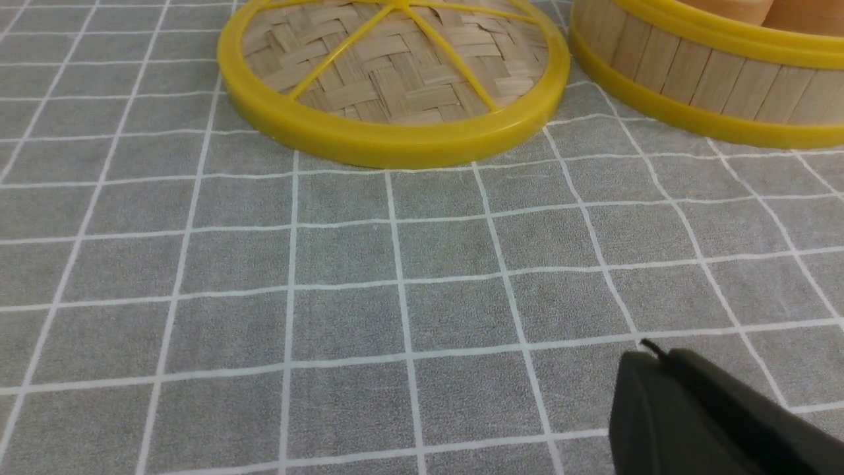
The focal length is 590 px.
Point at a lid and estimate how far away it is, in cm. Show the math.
Location: (395, 72)
Opposite edges: (225, 84), (565, 84)
Span in the image = 565 − 225 = 340 px
Actual span ≈ 18.6 cm
Depth = focal length × actual span ÷ span in the image = 590 × 18.6 ÷ 340 = 32.3 cm
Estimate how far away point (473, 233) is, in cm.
27.1
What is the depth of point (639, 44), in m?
0.338
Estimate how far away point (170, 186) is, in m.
0.277
